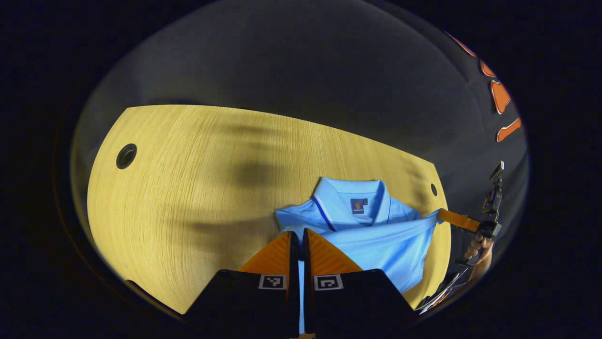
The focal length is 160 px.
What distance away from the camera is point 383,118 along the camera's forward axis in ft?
0.93

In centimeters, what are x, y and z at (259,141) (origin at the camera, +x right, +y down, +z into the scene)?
(-7.3, -5.6, 25.9)

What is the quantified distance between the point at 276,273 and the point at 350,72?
28.0 cm

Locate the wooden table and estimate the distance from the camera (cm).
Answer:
[196, 189], 17.9 cm

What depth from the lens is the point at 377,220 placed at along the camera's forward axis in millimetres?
242

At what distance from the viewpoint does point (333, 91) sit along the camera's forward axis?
0.750ft

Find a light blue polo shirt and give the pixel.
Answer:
(377, 241)

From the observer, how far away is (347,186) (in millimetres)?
267

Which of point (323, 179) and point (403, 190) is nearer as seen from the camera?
point (323, 179)

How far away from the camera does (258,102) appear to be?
260mm

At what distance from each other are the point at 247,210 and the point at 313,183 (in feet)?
0.39

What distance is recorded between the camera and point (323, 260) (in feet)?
0.28

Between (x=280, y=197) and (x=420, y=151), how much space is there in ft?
1.67

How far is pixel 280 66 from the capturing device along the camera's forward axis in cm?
17.5

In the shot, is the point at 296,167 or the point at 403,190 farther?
the point at 403,190

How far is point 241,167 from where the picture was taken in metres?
0.22

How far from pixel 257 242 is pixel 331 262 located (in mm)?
126

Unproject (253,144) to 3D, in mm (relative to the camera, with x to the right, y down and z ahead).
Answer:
(-82, -50, 253)

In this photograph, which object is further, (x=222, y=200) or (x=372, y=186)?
(x=372, y=186)
